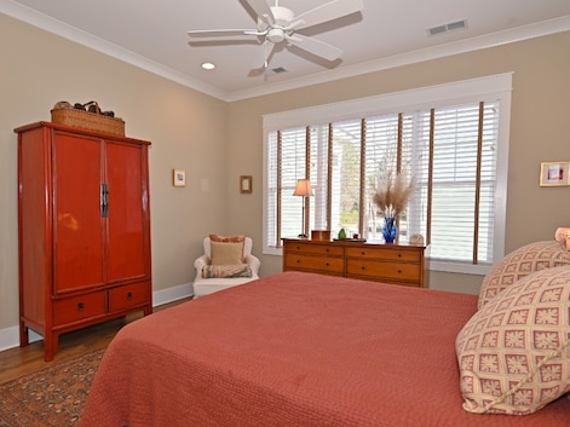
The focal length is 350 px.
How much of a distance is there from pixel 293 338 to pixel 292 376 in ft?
1.14

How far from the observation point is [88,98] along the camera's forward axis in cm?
348

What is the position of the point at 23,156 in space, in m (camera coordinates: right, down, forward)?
(-2.21, -0.48, 2.85)

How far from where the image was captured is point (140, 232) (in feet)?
11.3

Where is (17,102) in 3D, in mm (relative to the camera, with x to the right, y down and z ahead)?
(-2316, -961, 2927)

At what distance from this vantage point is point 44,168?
2.64m

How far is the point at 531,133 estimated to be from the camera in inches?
137

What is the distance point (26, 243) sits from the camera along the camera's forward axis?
283 cm

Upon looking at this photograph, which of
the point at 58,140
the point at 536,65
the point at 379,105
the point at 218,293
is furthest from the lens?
the point at 379,105

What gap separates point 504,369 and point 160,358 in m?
1.11

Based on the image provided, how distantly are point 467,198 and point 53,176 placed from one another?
12.5ft

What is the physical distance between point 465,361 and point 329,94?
3.91m

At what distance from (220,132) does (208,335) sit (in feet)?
13.7

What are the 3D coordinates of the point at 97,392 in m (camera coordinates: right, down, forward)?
(-0.78, 0.74, 1.39)

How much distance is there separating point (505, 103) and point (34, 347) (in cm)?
483

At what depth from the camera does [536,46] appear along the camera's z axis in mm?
3455

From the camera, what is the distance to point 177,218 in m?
4.46

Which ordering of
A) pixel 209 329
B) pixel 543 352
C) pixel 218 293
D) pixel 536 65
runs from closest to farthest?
pixel 543 352 → pixel 209 329 → pixel 218 293 → pixel 536 65

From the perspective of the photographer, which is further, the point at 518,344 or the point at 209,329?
the point at 209,329

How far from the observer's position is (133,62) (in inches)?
153

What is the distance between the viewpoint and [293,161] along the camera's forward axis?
473 centimetres

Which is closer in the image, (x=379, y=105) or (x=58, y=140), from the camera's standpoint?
(x=58, y=140)
